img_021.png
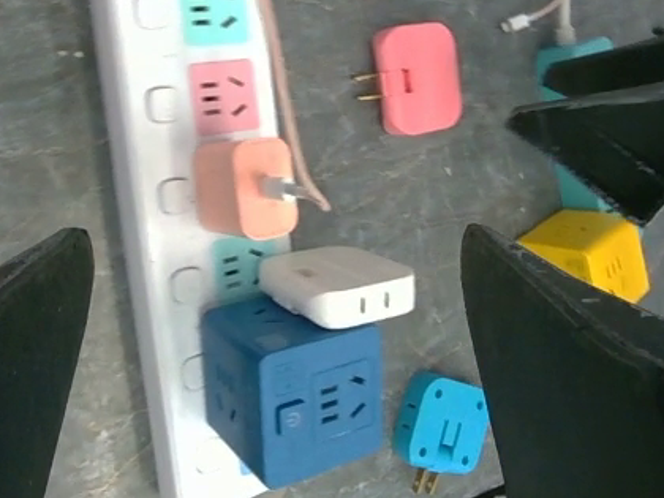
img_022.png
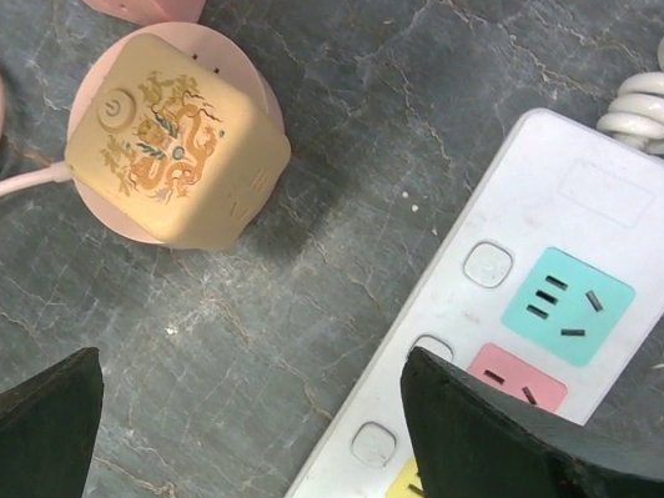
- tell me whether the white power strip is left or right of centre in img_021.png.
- left
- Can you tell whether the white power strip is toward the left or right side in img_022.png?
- right
